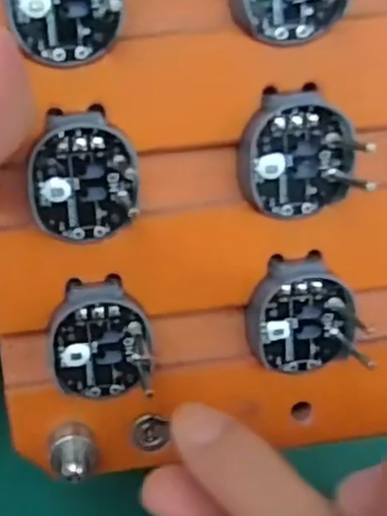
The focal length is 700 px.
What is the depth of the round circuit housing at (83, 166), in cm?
16.5
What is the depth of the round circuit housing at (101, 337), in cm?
17.5
